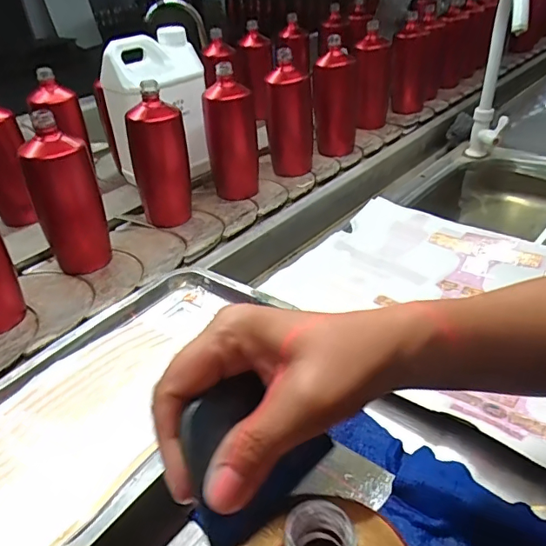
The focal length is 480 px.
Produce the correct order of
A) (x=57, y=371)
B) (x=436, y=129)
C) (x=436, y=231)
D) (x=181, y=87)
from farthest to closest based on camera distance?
(x=436, y=129)
(x=181, y=87)
(x=436, y=231)
(x=57, y=371)

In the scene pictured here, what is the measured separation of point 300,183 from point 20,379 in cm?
54.6

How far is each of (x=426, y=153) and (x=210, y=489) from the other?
102.4 centimetres

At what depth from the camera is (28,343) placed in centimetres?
54.5

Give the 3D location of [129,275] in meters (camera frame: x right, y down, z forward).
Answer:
(-0.195, 0.003, 0.656)

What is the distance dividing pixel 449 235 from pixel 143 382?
0.45m

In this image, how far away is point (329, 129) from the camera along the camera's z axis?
97.0 centimetres

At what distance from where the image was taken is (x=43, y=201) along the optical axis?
2.048ft

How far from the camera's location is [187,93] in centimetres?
80.4

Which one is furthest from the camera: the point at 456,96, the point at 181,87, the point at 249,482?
the point at 456,96

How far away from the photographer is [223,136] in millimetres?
804

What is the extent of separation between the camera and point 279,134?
88.8cm

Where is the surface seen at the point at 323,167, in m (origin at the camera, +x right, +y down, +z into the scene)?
(0.096, -0.199, 0.911)

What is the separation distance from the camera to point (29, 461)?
380 mm

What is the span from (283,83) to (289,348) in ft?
2.33

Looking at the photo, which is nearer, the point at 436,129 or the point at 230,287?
the point at 230,287

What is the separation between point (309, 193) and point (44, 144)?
41.1cm

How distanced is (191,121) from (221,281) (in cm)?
38.7

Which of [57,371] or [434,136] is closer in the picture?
[57,371]

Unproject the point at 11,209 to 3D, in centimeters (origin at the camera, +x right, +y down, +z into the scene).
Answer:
(-42.9, -10.5, 79.5)

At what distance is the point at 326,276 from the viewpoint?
24.97 inches

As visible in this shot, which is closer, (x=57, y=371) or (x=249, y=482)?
(x=249, y=482)

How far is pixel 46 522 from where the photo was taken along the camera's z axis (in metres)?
0.34
